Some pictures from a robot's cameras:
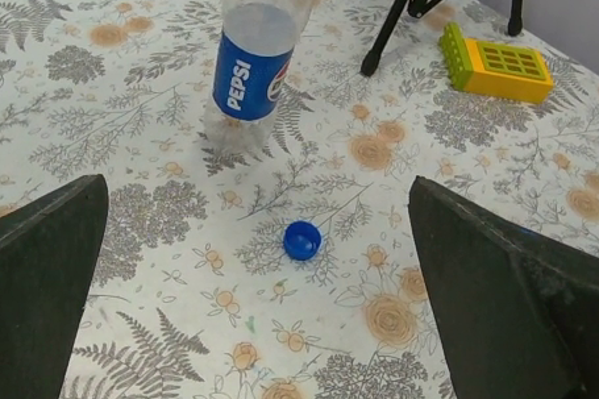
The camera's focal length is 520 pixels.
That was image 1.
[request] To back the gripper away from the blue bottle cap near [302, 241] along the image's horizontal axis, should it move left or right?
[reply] Left.
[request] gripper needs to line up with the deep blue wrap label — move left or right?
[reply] Left.
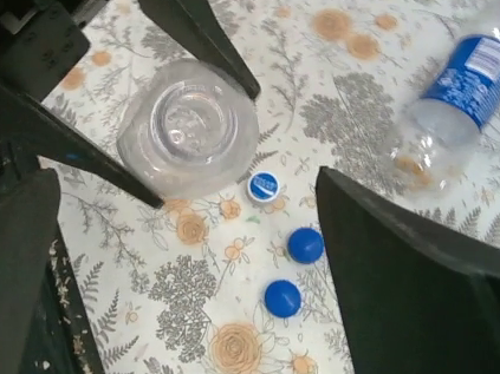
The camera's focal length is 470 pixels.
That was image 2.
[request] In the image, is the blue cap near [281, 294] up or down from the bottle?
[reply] Down.
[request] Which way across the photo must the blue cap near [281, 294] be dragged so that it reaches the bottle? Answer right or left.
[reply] Right.
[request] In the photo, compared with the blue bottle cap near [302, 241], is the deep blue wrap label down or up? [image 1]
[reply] Up.
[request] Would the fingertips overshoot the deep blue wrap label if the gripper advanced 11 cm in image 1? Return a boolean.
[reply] False
